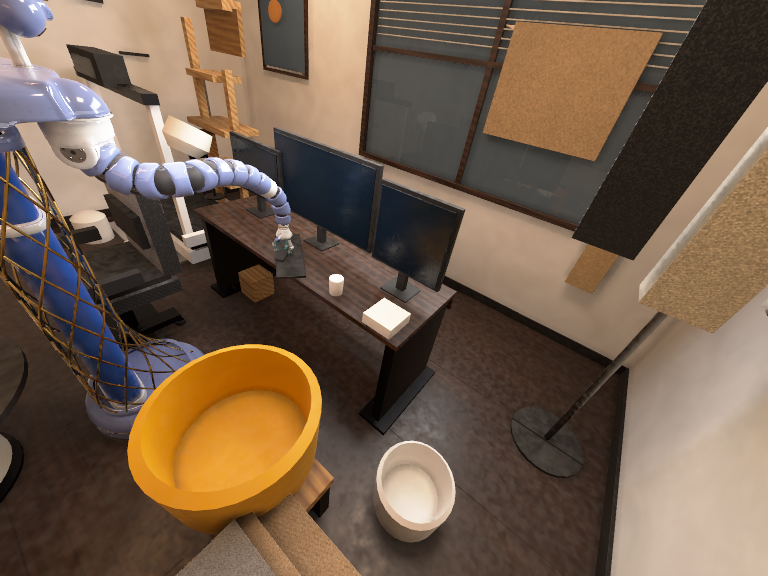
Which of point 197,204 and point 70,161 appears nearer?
point 70,161

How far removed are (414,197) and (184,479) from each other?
4.894 ft

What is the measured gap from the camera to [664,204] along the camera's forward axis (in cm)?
103.6

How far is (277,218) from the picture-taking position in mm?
1644

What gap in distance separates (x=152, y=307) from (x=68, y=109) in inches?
70.01

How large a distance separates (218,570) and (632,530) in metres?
1.720

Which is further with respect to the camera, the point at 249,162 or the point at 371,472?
the point at 249,162

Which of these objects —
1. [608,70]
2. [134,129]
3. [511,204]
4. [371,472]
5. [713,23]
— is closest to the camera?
[713,23]

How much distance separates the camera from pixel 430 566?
1352 mm

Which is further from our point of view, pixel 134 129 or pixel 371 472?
pixel 134 129

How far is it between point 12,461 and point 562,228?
351.8 cm

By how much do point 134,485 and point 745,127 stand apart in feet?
11.807

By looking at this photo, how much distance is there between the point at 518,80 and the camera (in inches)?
80.09

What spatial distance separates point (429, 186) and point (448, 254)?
1.644 meters

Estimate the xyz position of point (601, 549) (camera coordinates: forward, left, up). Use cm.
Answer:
(146.5, -106.6, -128.2)

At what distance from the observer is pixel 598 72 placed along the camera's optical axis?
178.3 centimetres

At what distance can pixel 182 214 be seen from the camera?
101.93 inches

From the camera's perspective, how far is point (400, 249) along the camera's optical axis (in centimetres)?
156.8

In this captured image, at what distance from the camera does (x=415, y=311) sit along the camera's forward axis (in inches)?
62.64

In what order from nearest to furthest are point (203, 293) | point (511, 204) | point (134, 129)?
point (511, 204)
point (203, 293)
point (134, 129)

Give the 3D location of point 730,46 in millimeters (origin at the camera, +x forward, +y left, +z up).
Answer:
(825, -956, 666)

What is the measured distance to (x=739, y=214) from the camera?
94.0cm

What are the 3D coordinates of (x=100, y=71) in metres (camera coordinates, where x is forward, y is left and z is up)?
(2.089, 1.982, 1.513)
